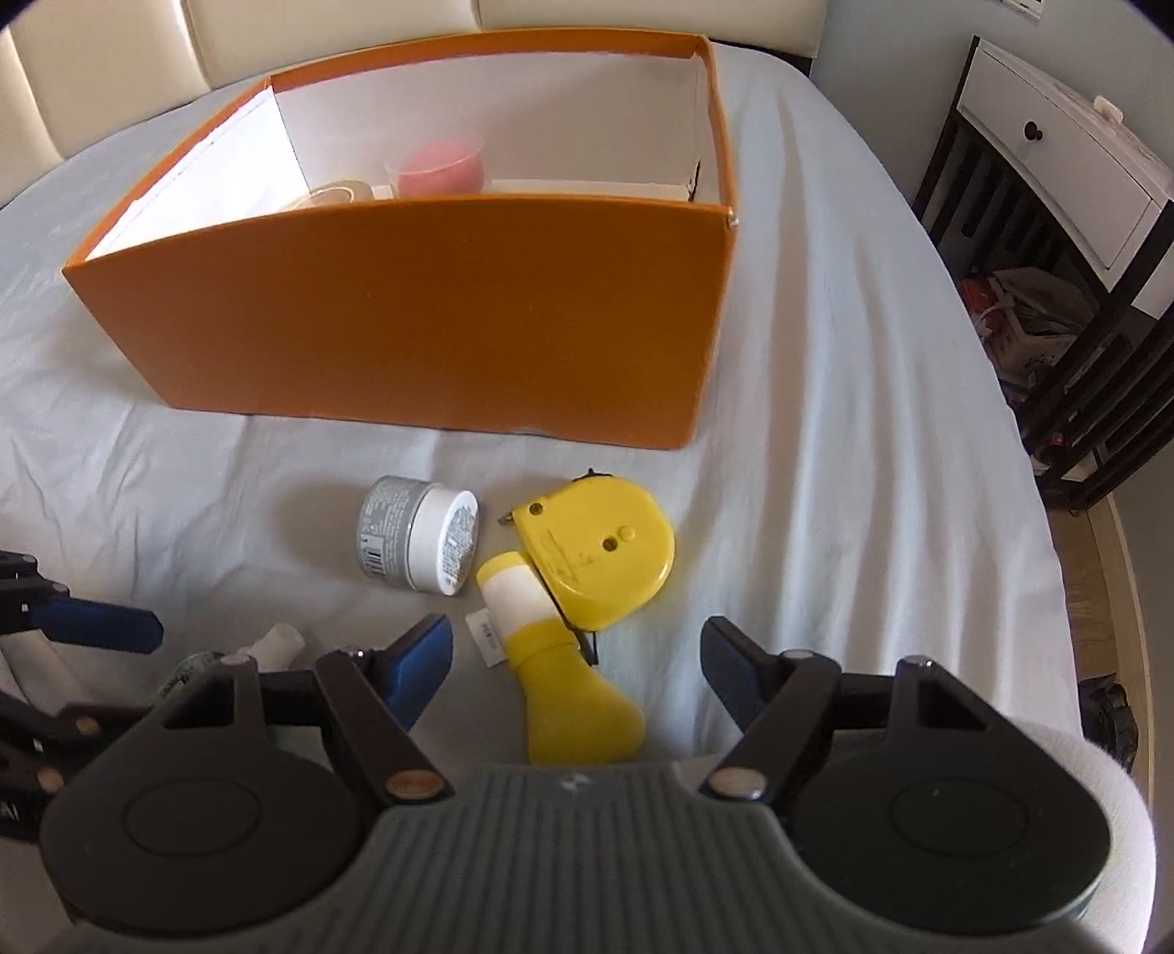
To drag a selection box from the center of the yellow bottle at column 573, row 704 to the center of the grey jar at column 417, row 531 in top-origin pixel coordinates, would the y displacement be negative or positive?
1. negative
2. positive
1
Scanning this photo from top to bottom, which of the grey jar at column 417, row 531 or the pink cup at column 439, row 169 do you reach last?
1. the pink cup
2. the grey jar
2
Were the two exactly the same model, which would appear tinier in this gripper's view, the yellow bottle at column 573, row 704 or the pink cup at column 439, row 169?
1. the pink cup
2. the yellow bottle
1
Wiping the photo from its left edge toward its right edge, which gets reached sooner, the yellow tape measure at column 594, row 551 or the grey jar at column 417, row 531?
1. the grey jar
2. the yellow tape measure
1
To crop the yellow bottle at column 573, row 704 out of the photo while keeping the yellow tape measure at column 594, row 551, which edge should you trim from: bottom or top?
1. top
2. bottom
2
